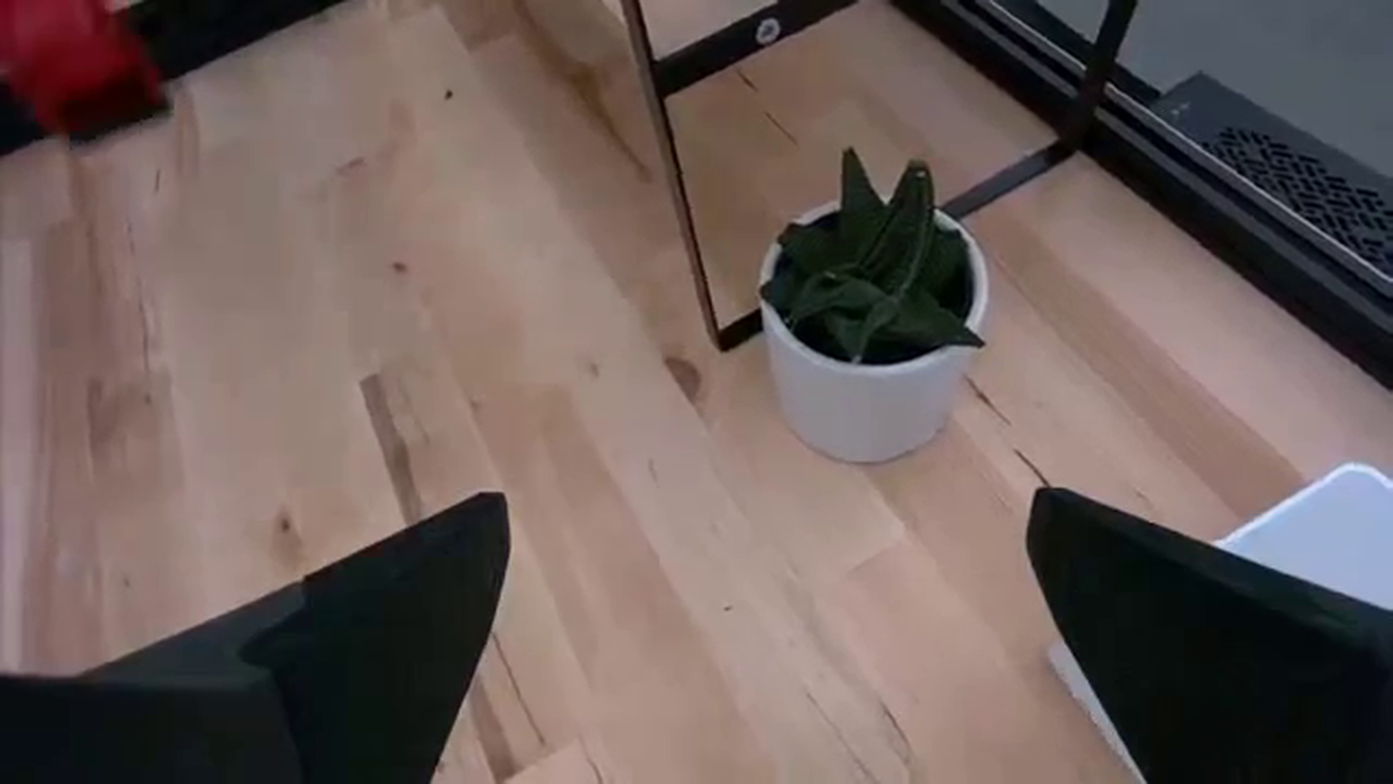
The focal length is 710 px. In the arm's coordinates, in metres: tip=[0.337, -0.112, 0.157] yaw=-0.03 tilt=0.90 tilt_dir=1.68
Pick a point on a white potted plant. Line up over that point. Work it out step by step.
White potted plant: at (876, 327)
Spot straight below the gripper: (810, 679)
Error right in the image ≈ 0.030 m
Error up in the image ≈ 0.089 m
Image right, in the arm's axes = (cos(yaw), sin(yaw)) = (cos(-0.03), sin(-0.03)) = (1.000, -0.030)
Image up, in the arm's axes = (-sin(yaw), cos(yaw)) = (0.030, 1.000)
Move = error right × image right + error up × image up = 0.030 × (1.000, -0.030) + 0.089 × (0.030, 1.000) = (0.033, 0.088) m
Goal = tip + move = (0.337, -0.112) + (0.033, 0.088) = (0.370, -0.024) m
Distance to move = √(0.033² + 0.088²) = 0.094 m
Lined up already (within 0.02 m)? 0.094 ≥ 0.02, so no
